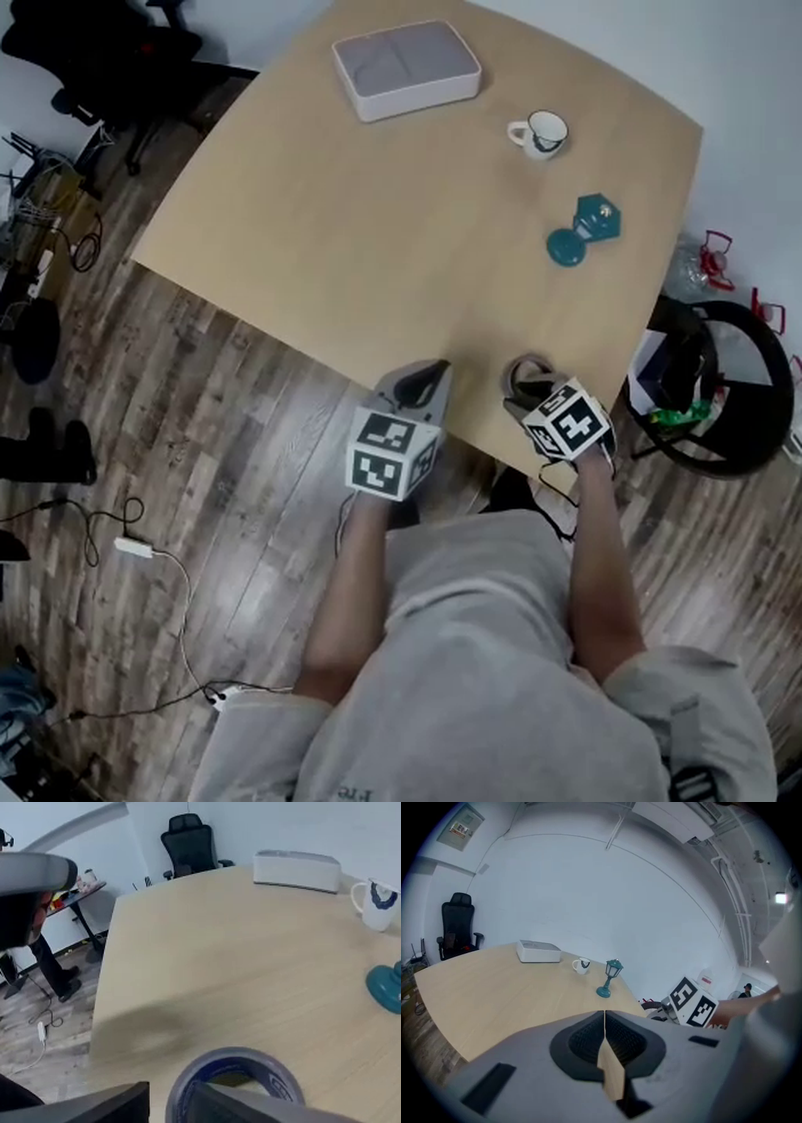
The distance between the lens and the flat white box at (298,869) is 0.471 metres.
From the lens, the point at (173,1117) is about 0.090 metres away.
From the viewpoint, the point at (137,897) is farther than the tabletop at (261,952) by approximately 0.372 metres.
The range from the camera to the point at (280,1044) is 0.155 metres.
Along the viewing axis, the point at (63,1077) lies beyond the point at (76,1109) by 0.704 metres.
